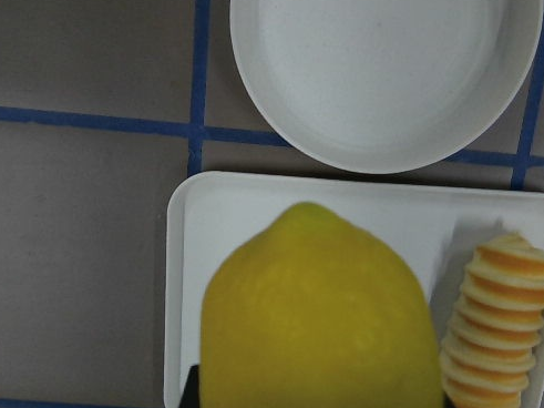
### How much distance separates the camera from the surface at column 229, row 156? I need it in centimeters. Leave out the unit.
37.2

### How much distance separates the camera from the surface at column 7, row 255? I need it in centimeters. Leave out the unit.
38.8

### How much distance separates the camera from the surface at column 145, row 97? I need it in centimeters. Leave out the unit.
36.0

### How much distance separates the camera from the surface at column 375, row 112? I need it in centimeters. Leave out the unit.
36.2

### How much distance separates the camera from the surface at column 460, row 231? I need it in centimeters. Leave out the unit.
38.7

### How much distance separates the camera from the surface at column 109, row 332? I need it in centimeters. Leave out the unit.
40.6

